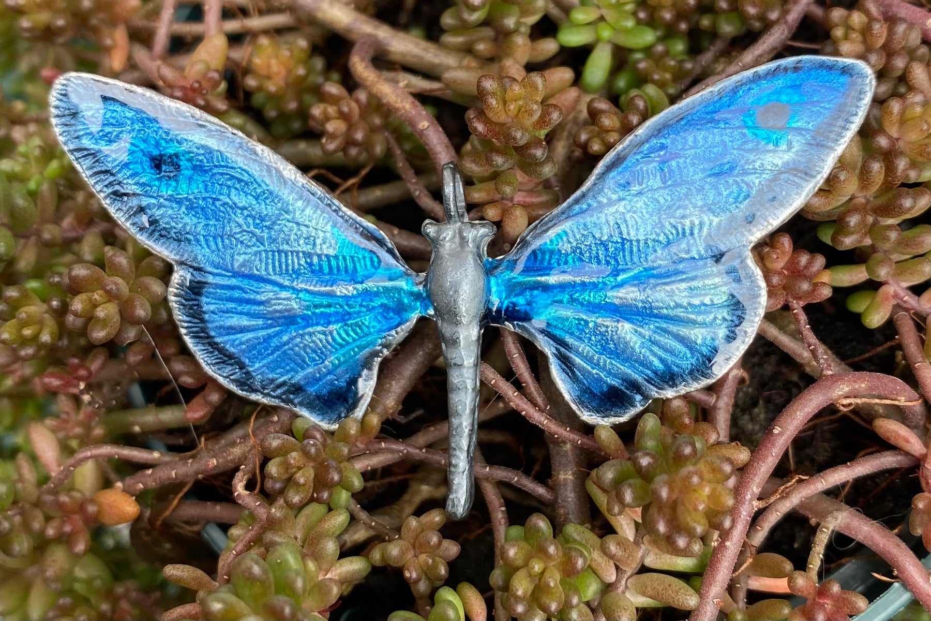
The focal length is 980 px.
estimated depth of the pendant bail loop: 0.077 meters
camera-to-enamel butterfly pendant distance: 0.076 meters
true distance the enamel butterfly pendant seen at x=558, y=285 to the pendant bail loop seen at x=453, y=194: 0.011 meters
